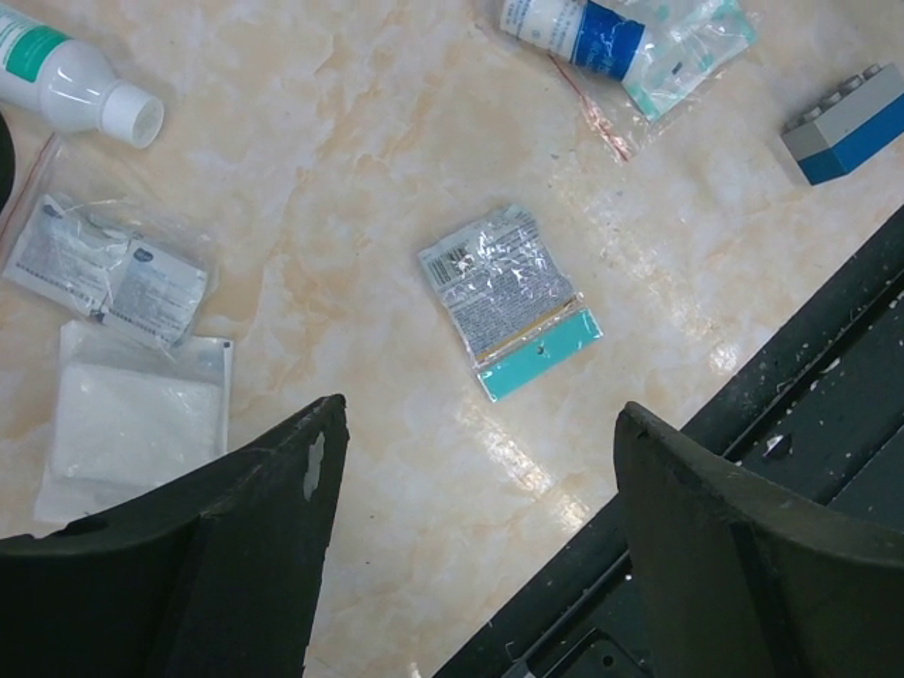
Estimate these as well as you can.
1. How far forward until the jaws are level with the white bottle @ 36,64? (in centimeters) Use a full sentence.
The approach depth from the fingertips to the white bottle @ 36,64 is about 20.4cm.
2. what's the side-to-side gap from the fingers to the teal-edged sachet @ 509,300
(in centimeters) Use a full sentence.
The sideways correction needed to align the end effector with the teal-edged sachet @ 509,300 is 2.0cm to the right.
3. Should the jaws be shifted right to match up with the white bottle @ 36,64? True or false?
False
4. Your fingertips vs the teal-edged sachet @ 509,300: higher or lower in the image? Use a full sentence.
In the image, the fingertips appear lower than the teal-edged sachet @ 509,300.
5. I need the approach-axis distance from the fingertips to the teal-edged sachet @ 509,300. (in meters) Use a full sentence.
The approach depth from the fingertips to the teal-edged sachet @ 509,300 is about 0.164m.
